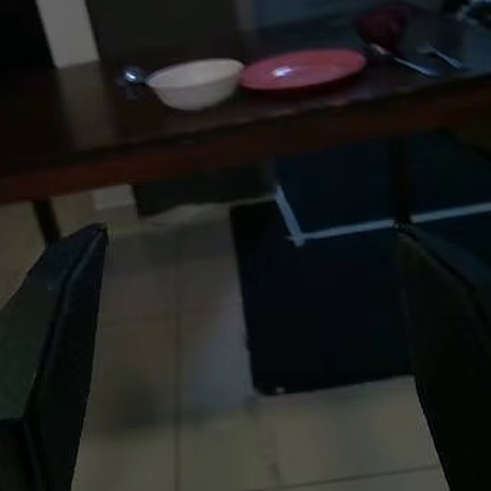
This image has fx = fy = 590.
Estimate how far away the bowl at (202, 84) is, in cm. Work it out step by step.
Physical size ≈ 12.4 cm
Endpoints: (155, 91), (238, 79)
Apparent size = √((238 - 155)² + (91 - 79)²) = 84 px
Distance = focal length × physical size / apparent size = 590 × 12.4 / 84 = 87.1 cm
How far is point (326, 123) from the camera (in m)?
0.797
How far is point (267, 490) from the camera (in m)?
1.011
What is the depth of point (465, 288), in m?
0.083
